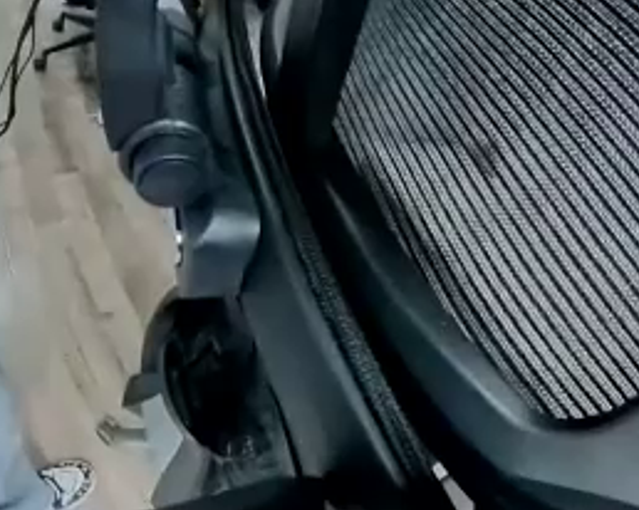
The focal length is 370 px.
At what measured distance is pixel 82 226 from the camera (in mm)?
1218

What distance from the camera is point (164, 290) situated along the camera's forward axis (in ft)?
4.024

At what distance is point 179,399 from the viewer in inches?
13.03

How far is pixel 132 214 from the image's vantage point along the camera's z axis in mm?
1339

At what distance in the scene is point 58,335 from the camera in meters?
0.991

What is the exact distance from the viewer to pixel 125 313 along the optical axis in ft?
3.676

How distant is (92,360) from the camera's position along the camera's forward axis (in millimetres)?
998
